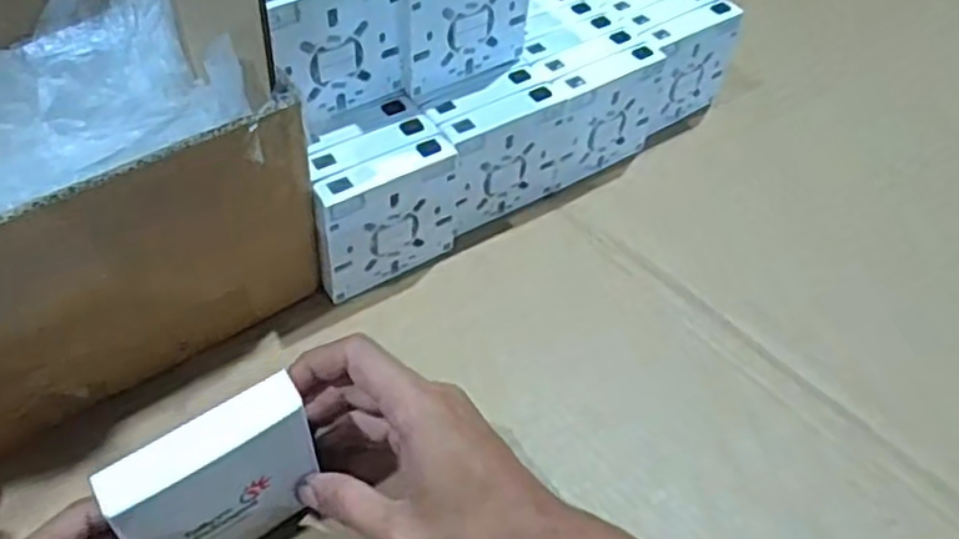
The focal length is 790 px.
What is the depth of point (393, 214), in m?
0.462
